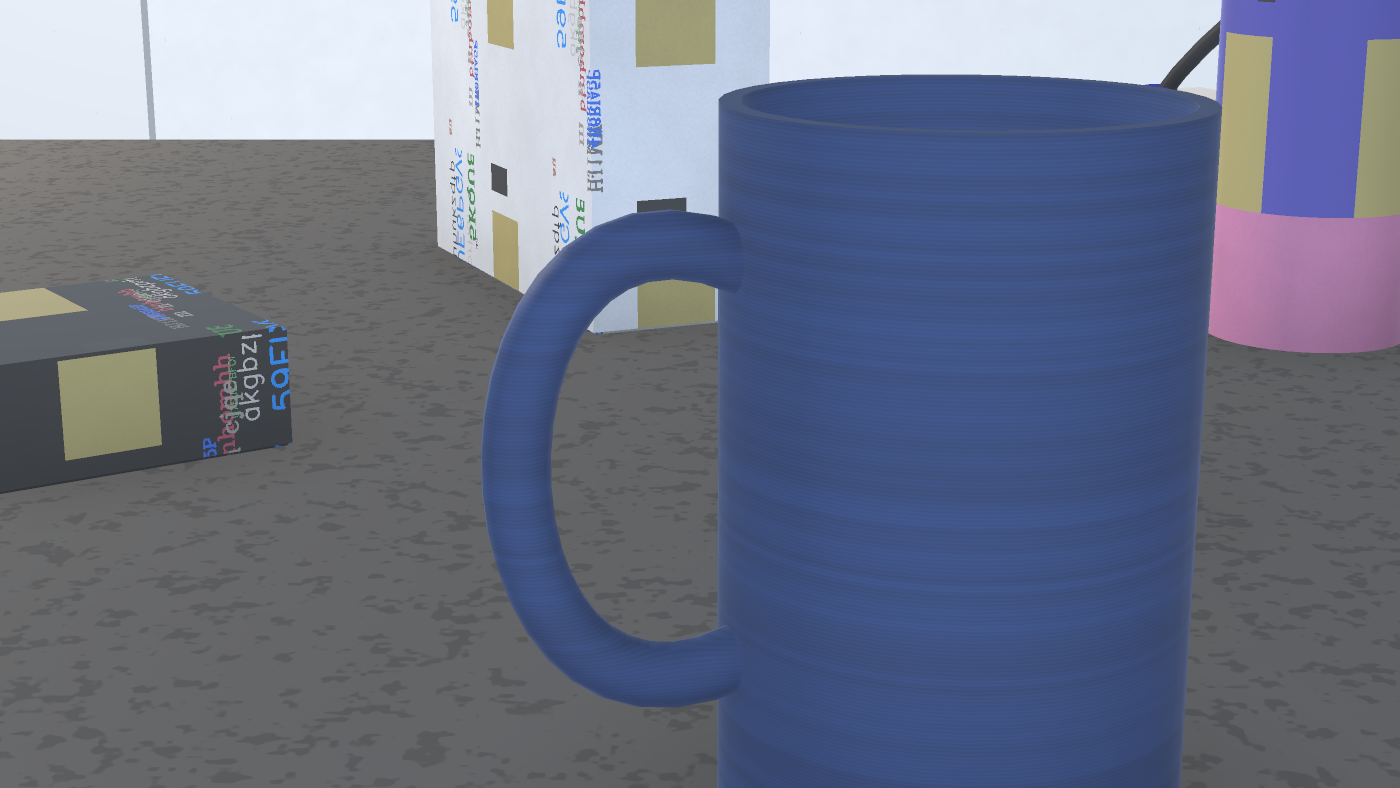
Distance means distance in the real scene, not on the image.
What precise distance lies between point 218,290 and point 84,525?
9.97 inches

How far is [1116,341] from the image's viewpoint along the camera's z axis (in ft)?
0.927

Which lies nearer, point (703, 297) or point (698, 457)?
point (698, 457)

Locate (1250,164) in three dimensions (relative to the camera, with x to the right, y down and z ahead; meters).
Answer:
(0.161, -0.067, 0.618)

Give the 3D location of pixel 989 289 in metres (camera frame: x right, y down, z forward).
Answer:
(0.038, -0.014, 0.276)

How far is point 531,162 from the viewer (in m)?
0.678

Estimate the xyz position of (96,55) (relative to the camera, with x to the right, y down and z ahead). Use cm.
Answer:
(-76.3, -42.8, 267.7)

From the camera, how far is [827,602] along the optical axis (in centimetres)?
29.4

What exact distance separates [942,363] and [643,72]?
1.197 ft

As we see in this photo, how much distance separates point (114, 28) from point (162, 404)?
229.7 cm

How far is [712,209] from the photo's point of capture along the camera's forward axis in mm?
649

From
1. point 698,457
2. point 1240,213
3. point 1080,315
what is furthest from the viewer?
point 1240,213

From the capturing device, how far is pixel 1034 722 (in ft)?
0.960

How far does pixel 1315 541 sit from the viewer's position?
17.83 inches

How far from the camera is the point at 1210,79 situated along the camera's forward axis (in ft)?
12.386

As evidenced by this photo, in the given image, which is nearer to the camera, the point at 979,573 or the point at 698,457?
the point at 979,573

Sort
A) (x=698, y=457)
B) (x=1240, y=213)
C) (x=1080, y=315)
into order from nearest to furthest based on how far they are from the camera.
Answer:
(x=1080, y=315), (x=698, y=457), (x=1240, y=213)

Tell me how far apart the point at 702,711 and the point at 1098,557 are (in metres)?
0.098

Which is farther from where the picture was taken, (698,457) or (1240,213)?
(1240,213)

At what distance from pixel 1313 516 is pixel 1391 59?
7.43 inches

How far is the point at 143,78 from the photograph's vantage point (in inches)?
105.68

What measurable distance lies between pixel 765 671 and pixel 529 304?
64 mm

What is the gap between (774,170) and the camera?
0.287m
